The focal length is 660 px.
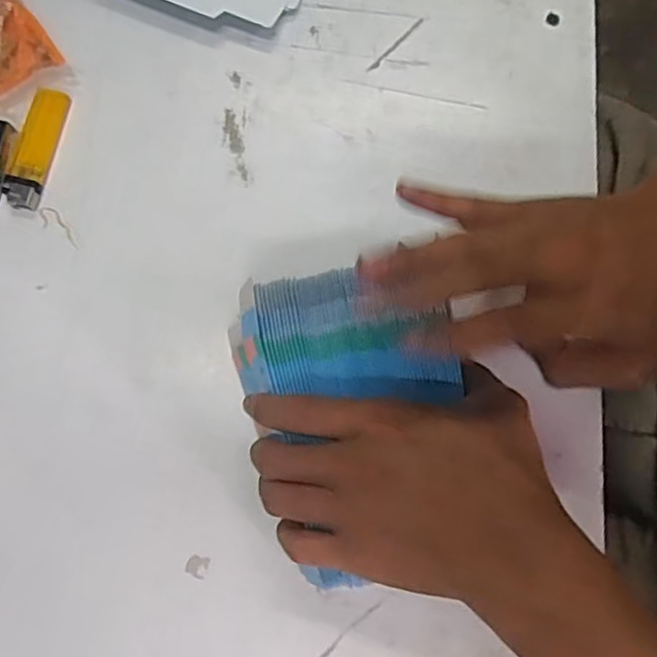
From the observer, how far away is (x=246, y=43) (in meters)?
0.430

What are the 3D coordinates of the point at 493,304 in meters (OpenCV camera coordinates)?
(0.070, -0.011, 0.287)

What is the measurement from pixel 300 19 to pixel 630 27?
38.18 inches

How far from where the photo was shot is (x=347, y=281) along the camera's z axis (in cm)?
35.4

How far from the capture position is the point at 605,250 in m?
0.296

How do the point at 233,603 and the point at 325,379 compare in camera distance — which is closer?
the point at 325,379

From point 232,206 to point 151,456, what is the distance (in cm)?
16.4

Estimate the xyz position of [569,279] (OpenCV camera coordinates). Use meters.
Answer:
(0.101, -0.021, 0.285)

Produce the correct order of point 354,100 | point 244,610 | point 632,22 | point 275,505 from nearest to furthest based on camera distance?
point 275,505, point 244,610, point 354,100, point 632,22

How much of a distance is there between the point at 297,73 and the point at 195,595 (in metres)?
0.332

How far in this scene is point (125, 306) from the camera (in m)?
0.411

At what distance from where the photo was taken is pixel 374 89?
0.426m

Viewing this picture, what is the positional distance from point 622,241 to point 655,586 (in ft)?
0.793

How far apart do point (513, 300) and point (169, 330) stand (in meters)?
0.218

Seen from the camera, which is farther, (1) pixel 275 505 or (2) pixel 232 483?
(2) pixel 232 483

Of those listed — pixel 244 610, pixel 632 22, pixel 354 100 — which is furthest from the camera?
pixel 632 22

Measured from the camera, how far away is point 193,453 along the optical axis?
0.398 meters

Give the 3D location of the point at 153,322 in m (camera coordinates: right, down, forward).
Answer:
(-0.112, -0.004, 0.410)

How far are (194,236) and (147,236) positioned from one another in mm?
31

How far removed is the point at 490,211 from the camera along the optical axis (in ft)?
1.026

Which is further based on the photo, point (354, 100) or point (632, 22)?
point (632, 22)

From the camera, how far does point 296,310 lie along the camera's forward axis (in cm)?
35.1

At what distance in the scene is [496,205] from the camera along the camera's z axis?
1.033 feet
